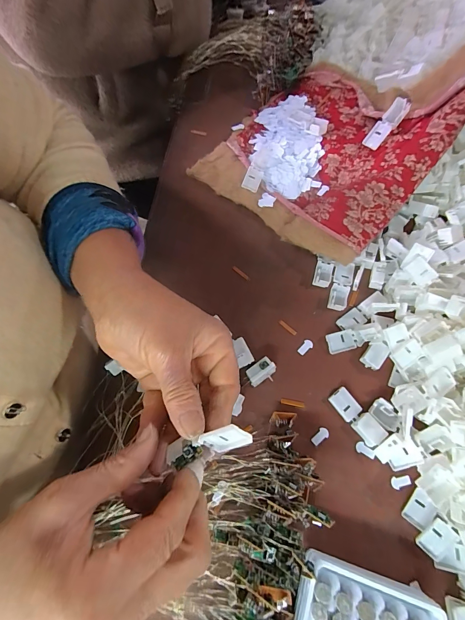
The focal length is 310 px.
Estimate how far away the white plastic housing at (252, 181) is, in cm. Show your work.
Opposite edges: (257, 169), (248, 190)
Physical span ≈ 2.8 cm
Apparent span = sqrt((257 - 248)^2 + (190 - 169)^2) = 23 px
Distance from the camera = focal length * physical span / apparent span = 310 * 2.8 / 23 = 37.7 cm
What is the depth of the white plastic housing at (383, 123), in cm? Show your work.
Opposite edges: (408, 98), (367, 148)
Physical span ≈ 7.1 cm
Apparent span = sqrt((408 - 367)^2 + (148 - 98)^2) = 65 px
Distance from the camera = focal length * physical span / apparent span = 310 * 7.1 / 65 = 33.9 cm
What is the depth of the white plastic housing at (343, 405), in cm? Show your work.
Opposite edges: (334, 392), (356, 418)
Physical span ≈ 3.2 cm
Apparent span = sqrt((356 - 334)^2 + (418 - 392)^2) = 34 px
Distance from the camera = focal length * physical span / apparent span = 310 * 3.2 / 34 = 29.2 cm
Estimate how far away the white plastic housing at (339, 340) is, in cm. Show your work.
Opposite edges: (327, 346), (356, 338)
Physical span ≈ 3.1 cm
Apparent span = sqrt((356 - 327)^2 + (346 - 338)^2) = 30 px
Distance from the camera = focal length * physical span / apparent span = 310 * 3.1 / 30 = 32.0 cm
